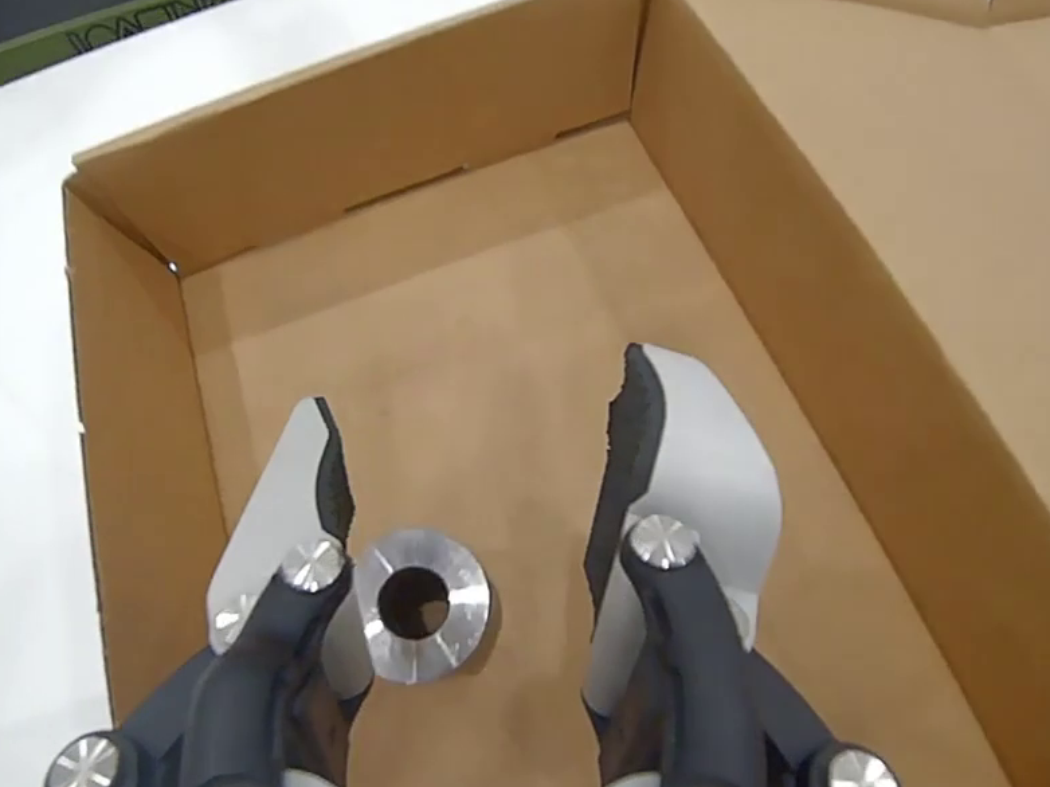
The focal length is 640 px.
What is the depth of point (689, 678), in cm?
7.1
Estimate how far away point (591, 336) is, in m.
0.236
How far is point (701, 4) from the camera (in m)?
0.207
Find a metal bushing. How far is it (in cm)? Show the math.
Position in the image: (416, 606)
Endpoints: (405, 528), (445, 676)
Apparent size = √((445 − 405)² + (676 − 528)²) = 153 px
Physical size ≈ 3.7 cm
Depth = focal length × physical size ÷ apparent size = 640 × 3.7 ÷ 153 = 15.5 cm
